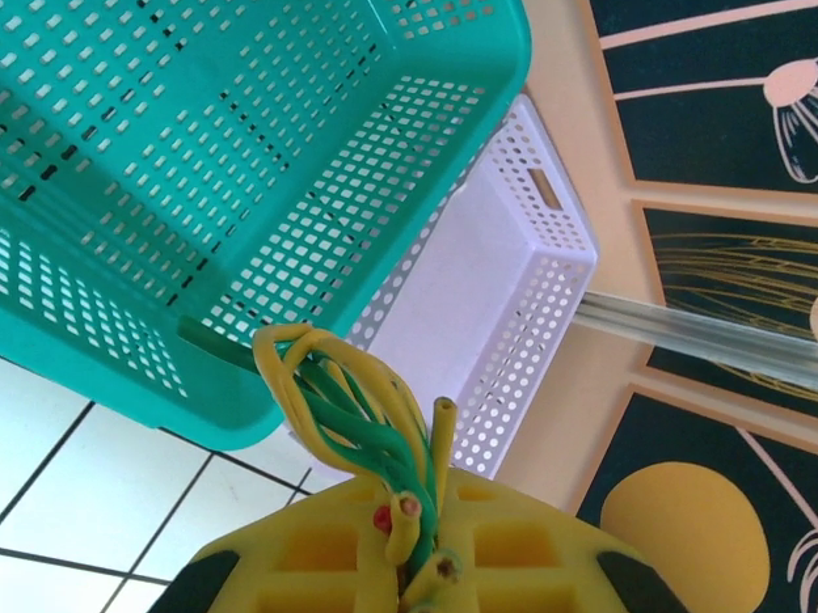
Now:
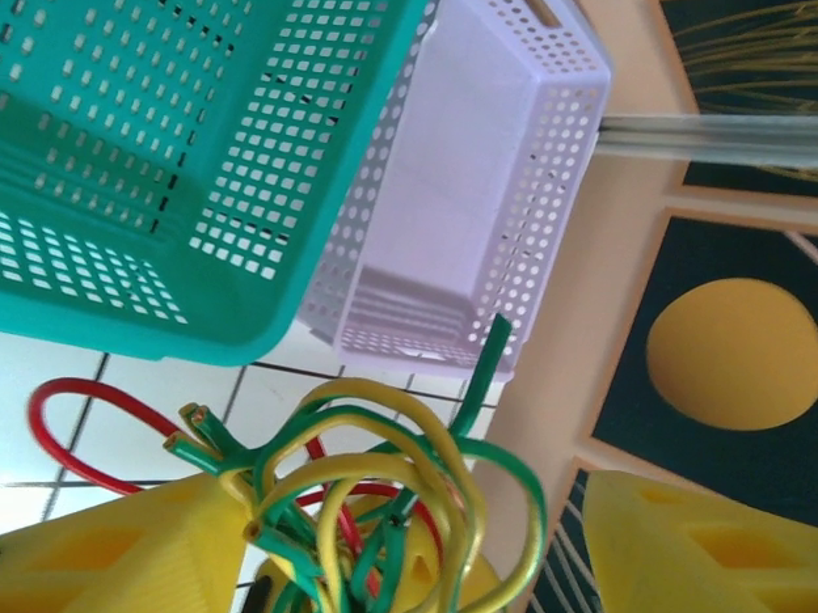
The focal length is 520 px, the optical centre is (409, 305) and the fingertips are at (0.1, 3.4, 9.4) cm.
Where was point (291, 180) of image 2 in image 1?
[315, 287]
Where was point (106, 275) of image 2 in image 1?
[124, 336]
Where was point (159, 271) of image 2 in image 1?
[166, 342]
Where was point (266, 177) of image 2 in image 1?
[291, 279]
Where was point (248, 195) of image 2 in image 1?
[270, 291]
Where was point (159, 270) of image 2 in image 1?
[166, 341]
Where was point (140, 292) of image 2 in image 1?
[151, 359]
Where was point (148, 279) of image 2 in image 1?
[157, 348]
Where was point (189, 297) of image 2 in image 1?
[191, 373]
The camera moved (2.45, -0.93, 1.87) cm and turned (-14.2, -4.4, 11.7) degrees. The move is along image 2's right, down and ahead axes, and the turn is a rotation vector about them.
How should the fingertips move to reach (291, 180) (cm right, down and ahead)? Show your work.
Match in image 1: (315, 287)
Lens distortion: small
Corrected for the turn = (315, 287) rotated by (14.2, 4.4, -11.7) degrees = (338, 172)
Shift in x = 338 − 291 = 47 px
Pixels from centre = 338 − 409 = -71 px
Depth = (focal length × move right − pixels from centre × move ahead) ÷ shift = (520 × 2.45 − (-71) × 1.87) ÷ 47 = (1274 − (-132.77)) ÷ 47 = 1406.77 ÷ 47 = 29.9 cm
Right of the camera = (x − centre x) × depth ÷ focal length = (291 − 409) × 29.9 ÷ 520 = -6.8 cm
Down from the camera = (y − centre y) × depth ÷ focal length = (180 − 305) × 29.9 ÷ 520 = -7.2 cm
Offset = (right, down, depth) − fingertips = (-6.8, -7.2, 29.9) − (0.1, 3.4, 9.4) = (-6.9, -10.6, 20.5) cm
Between the fingers? no
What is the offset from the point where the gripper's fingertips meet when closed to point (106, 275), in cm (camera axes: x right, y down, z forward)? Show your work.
Match in image 1: (124, 336)
Lens distortion: small
Corrected for the turn = (124, 336) rotated by (14.2, 4.4, -11.7) degrees = (172, 260)
Shift in x = 172 − 106 = 66 px
Pixels from centre = 172 − 409 = -237 px
Depth = (focal length × move right − pixels from centre × move ahead) ÷ shift = (520 × 2.45 − (-237) × 1.87) ÷ 66 = (1274 − (-443.19)) ÷ 66 = 1717.19 ÷ 66 = 26.0 cm
Right of the camera = (x − centre x) × depth ÷ focal length = (106 − 409) × 26.0 ÷ 520 = -15.2 cm
Down from the camera = (y − centre y) × depth ÷ focal length = (275 − 305) × 26.0 ÷ 520 = -1.5 cm
Offset = (right, down, depth) − fingertips = (-15.2, -1.5, 26.0) − (0.1, 3.4, 9.4) = (-15.3, -4.9, 16.6) cm
Between the fingers? no
